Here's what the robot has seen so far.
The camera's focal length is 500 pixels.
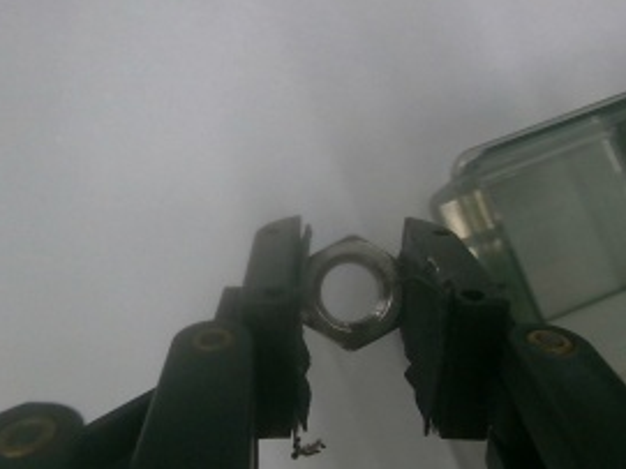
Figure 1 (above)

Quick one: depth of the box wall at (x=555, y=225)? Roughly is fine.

approximately 154 millimeters

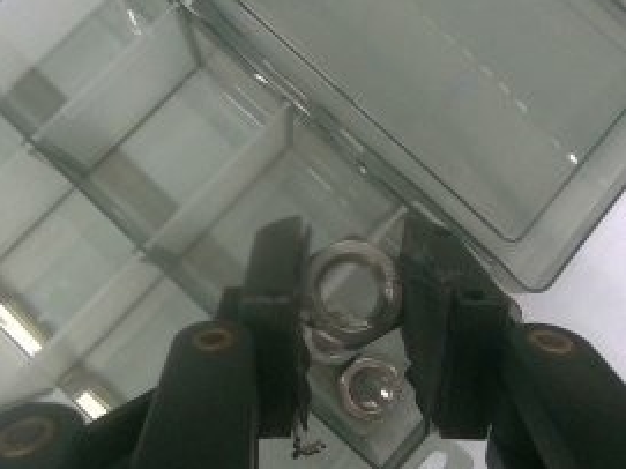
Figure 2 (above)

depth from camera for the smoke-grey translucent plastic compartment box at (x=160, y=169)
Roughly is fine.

approximately 190 millimeters

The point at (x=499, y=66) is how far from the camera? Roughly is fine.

approximately 203 millimeters

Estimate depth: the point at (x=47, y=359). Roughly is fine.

approximately 147 millimeters

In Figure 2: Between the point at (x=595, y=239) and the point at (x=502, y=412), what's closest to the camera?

the point at (x=502, y=412)

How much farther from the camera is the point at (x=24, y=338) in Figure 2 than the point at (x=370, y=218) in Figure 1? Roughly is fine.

27 millimeters

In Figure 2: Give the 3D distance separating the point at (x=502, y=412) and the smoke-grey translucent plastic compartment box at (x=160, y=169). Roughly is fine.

approximately 153 millimeters

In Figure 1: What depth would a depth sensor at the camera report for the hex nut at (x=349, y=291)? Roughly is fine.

approximately 137 millimeters

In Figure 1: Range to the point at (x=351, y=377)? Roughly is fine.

approximately 147 millimeters

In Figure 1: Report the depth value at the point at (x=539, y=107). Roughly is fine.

approximately 161 millimeters

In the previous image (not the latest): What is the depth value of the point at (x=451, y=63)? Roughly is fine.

approximately 161 millimeters

